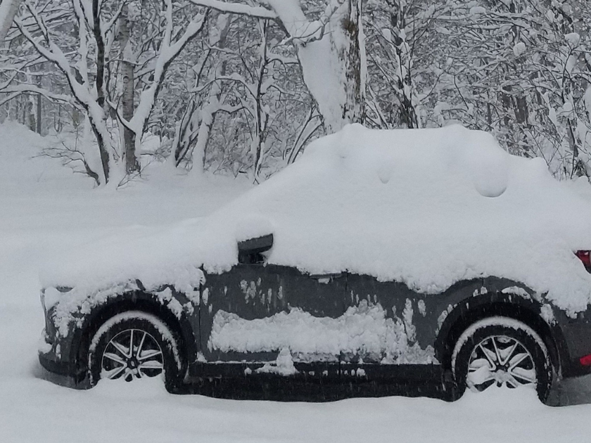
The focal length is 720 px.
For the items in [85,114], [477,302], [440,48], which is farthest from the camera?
[440,48]

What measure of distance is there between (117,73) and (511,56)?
436 inches

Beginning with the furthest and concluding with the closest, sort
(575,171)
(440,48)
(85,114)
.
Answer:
(440,48)
(85,114)
(575,171)

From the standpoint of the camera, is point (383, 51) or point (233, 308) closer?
point (233, 308)

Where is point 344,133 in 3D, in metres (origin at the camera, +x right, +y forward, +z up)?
(0.35, 5.18, 0.64)

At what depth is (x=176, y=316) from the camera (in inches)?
187

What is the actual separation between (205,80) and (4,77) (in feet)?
62.9

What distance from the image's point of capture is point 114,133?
2505 centimetres

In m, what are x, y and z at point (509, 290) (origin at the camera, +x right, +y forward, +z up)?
(1.33, 4.39, -0.43)

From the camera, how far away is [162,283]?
4755 millimetres

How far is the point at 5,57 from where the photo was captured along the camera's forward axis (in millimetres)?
22420

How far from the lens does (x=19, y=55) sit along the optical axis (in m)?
25.7

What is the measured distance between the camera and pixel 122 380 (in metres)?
4.82

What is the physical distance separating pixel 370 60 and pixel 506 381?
14816 mm

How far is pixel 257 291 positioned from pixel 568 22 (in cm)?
1435

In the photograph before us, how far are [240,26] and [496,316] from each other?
18.4 metres

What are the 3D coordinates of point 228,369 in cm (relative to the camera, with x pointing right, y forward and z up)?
(-43, 469, -96)

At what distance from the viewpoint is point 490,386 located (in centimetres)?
441

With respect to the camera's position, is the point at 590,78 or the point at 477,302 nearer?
the point at 477,302

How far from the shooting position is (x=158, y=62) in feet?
56.4

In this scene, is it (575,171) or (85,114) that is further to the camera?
(85,114)

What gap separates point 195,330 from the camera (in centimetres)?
473

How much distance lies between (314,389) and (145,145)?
38.8 m
